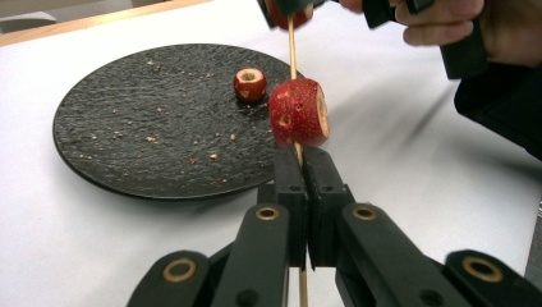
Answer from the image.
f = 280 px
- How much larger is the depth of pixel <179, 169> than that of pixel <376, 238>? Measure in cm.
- 13 cm.
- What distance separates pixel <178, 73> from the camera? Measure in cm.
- 28 cm.
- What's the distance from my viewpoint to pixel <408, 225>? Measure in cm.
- 19 cm.
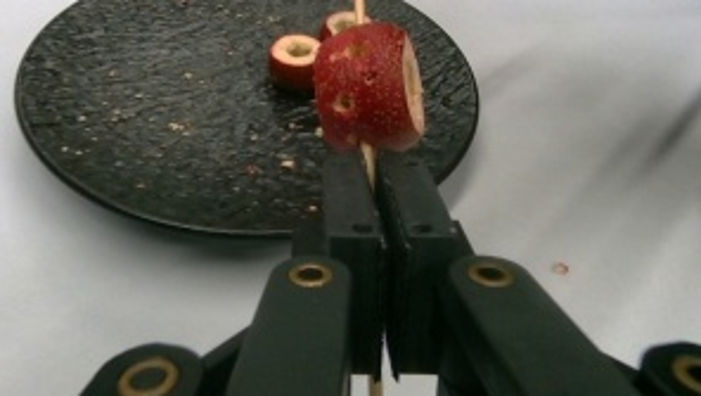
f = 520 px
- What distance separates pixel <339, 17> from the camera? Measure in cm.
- 26 cm.
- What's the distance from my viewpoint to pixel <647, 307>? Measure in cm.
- 21 cm.
